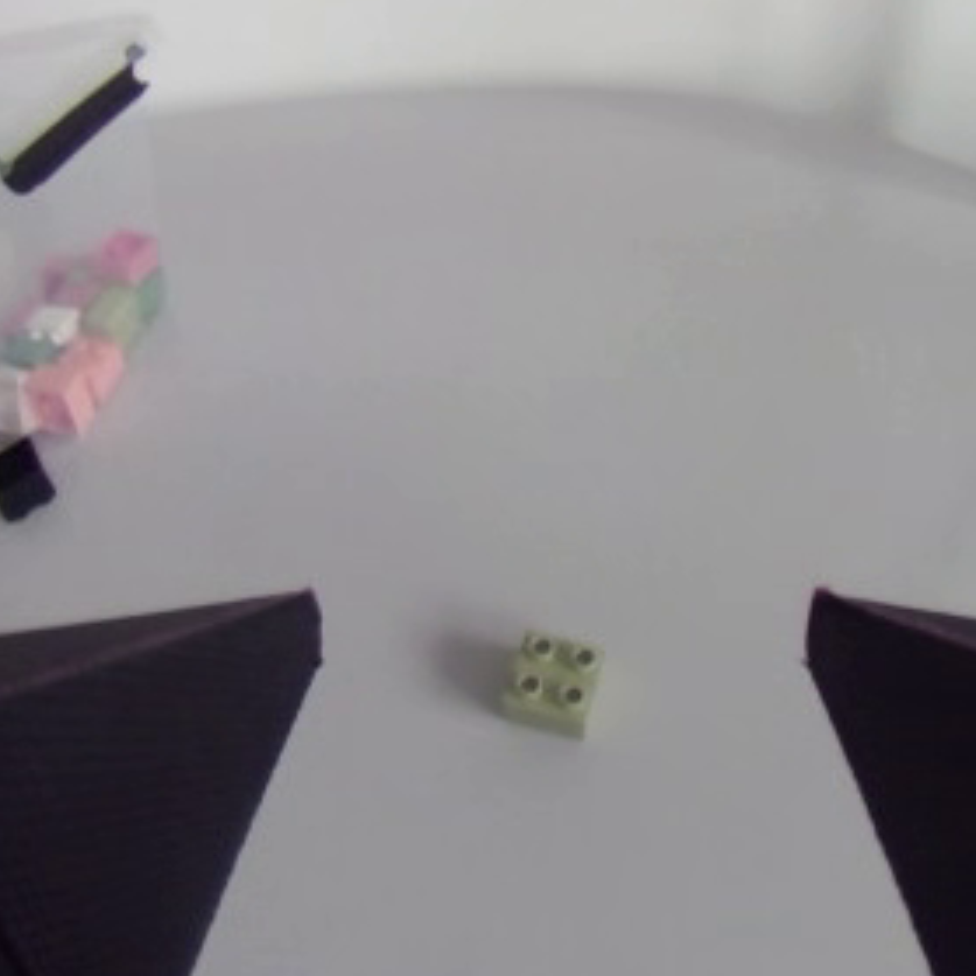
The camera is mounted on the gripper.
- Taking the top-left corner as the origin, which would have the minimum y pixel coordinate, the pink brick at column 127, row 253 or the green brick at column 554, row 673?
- The pink brick.
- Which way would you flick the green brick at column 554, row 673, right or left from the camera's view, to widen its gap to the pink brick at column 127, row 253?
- Right.
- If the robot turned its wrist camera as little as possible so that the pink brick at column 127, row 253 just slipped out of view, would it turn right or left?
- Right.
